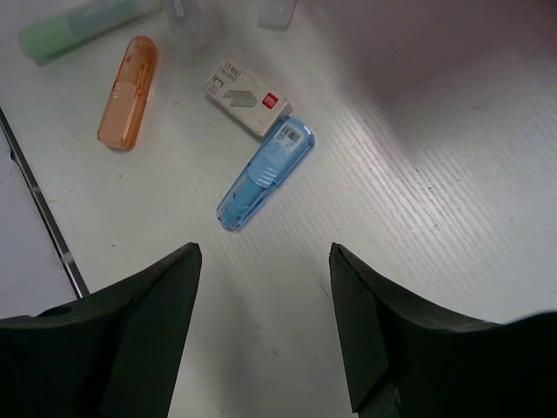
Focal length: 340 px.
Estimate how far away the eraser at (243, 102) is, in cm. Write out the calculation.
Actual span ≈ 2.9 cm
Edge pixels: (233, 116), (261, 80)
Span in the image = √((261 − 233)² + (116 − 80)²) = 46 px
Depth = focal length × actual span ÷ span in the image = 340 × 2.9 ÷ 46 = 21.4 cm
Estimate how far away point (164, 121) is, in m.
0.252
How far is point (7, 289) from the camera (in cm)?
27.0
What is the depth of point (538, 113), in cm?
20.0
